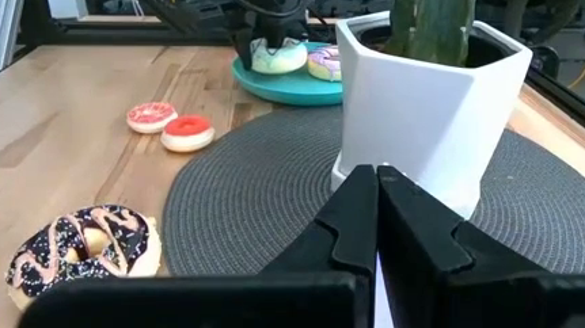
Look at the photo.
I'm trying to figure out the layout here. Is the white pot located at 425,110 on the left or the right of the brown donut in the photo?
Right.

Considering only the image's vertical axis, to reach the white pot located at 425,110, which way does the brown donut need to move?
Up.

